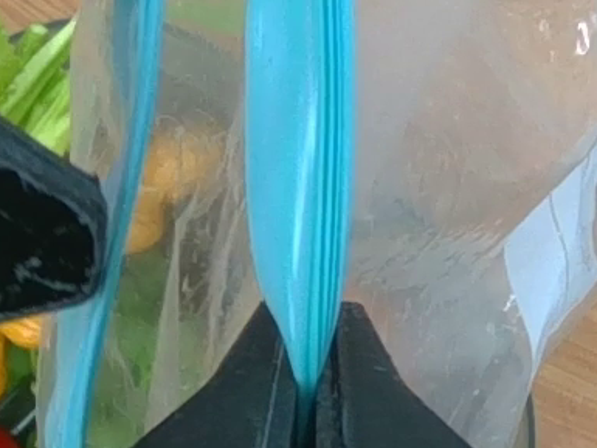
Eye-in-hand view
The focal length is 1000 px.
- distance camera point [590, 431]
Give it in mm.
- 393 millimetres
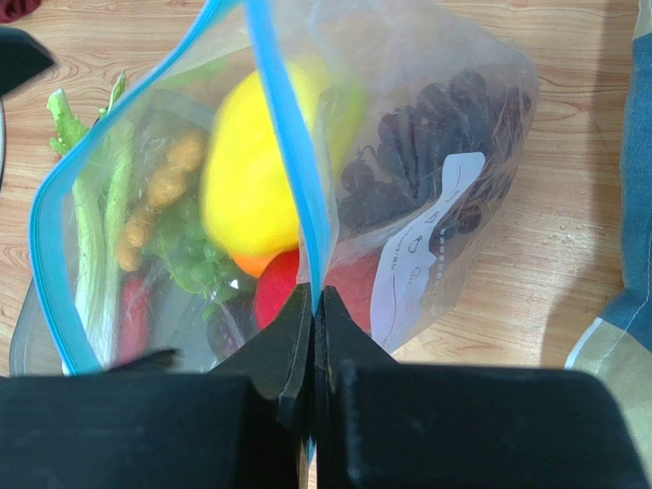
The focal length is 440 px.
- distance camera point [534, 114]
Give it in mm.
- 304 millimetres
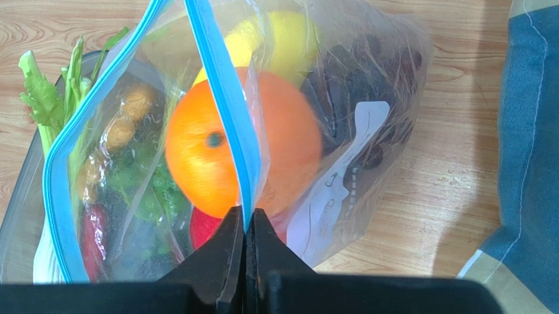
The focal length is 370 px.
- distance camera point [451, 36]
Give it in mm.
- 310 millimetres
